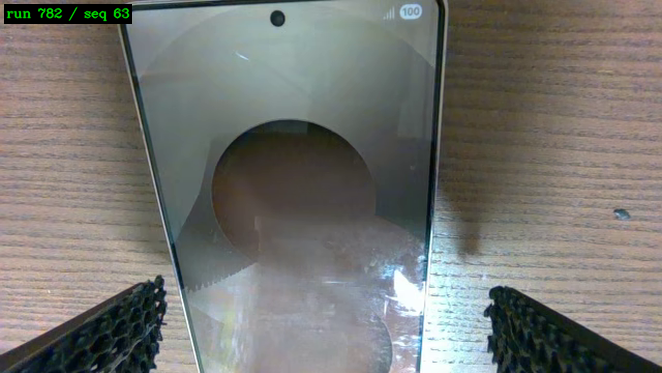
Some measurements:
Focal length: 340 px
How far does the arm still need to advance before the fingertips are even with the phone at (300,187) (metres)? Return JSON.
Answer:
{"estimate_m": 0.012}
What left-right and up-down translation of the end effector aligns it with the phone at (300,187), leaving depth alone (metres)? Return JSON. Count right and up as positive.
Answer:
{"right_m": -0.008, "up_m": 0.032}
